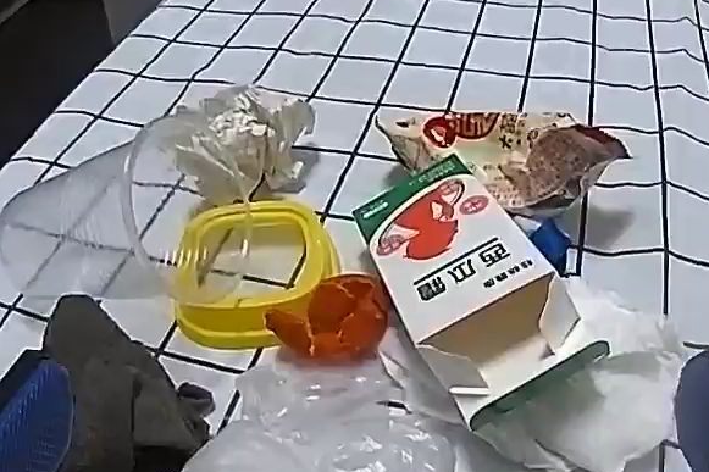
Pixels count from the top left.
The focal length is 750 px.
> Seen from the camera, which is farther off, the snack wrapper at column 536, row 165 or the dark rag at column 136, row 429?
the snack wrapper
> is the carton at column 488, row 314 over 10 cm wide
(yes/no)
no
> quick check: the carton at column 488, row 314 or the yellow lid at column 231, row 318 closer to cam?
the carton
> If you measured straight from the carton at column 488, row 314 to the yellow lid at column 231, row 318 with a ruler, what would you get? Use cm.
10.6 cm
